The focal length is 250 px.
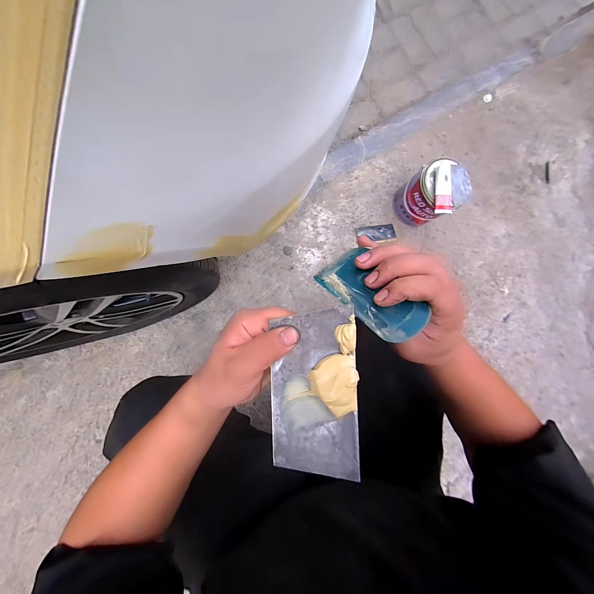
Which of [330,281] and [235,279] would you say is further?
[235,279]

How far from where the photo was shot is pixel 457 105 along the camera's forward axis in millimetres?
941

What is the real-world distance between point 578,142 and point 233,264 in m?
1.419

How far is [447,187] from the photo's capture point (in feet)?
2.375

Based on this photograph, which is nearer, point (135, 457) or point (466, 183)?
point (135, 457)

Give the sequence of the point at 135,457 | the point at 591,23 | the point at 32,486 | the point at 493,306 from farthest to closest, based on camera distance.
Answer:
the point at 591,23, the point at 493,306, the point at 32,486, the point at 135,457

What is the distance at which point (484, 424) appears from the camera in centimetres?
30.5

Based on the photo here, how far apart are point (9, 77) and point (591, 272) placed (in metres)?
1.528

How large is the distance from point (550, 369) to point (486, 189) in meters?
0.693

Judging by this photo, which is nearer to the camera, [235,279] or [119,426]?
[119,426]

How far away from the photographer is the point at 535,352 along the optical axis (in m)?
0.922

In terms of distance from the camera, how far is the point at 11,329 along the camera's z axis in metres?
0.389

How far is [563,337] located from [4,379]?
1.830 metres

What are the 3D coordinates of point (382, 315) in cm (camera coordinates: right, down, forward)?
(7.0, 1.5, 20.7)

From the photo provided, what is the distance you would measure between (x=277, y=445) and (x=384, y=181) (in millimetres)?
914

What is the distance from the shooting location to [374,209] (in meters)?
0.880

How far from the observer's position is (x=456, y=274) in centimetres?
88.1

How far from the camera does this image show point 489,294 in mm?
922

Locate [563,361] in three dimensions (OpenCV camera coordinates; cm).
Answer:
(96.6, 23.5, 92.3)

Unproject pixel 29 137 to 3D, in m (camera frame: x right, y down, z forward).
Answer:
(-0.121, -0.072, 0.115)

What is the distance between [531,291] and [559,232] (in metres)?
0.263

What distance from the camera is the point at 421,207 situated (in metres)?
0.778

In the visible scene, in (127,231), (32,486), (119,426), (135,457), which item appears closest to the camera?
(127,231)
